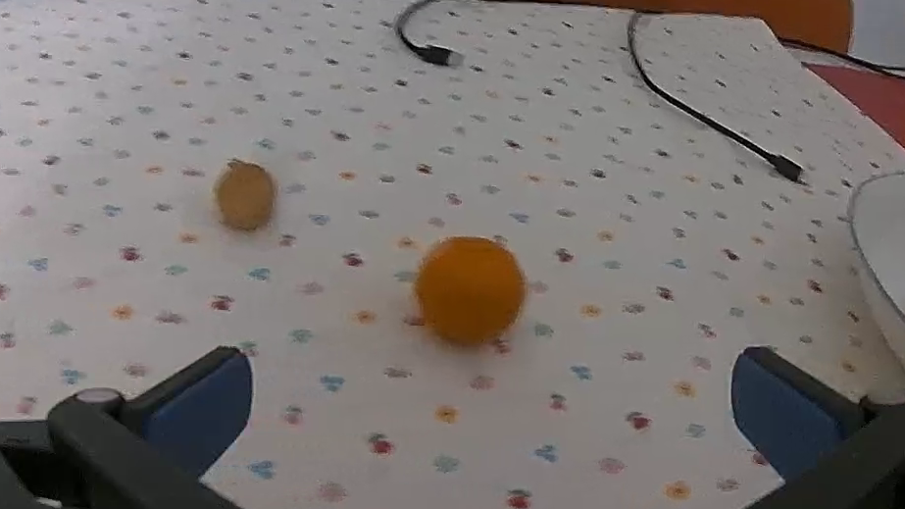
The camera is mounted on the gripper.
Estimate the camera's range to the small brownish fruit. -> 27 cm.
